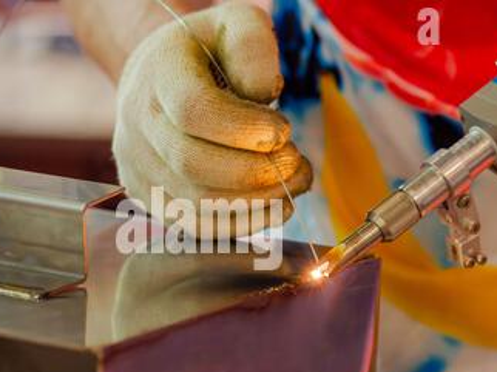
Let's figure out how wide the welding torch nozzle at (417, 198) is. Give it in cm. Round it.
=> Somewhere near 2 centimetres.
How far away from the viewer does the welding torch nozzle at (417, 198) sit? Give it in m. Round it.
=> Somewhere near 0.86 metres.
